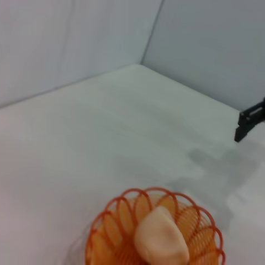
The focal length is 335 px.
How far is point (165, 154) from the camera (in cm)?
57.9
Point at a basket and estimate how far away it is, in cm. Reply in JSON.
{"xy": [112, 232], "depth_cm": 35.1}
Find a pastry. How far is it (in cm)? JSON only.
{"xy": [161, 239], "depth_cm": 33.0}
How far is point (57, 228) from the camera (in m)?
0.37
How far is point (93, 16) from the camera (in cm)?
62.1
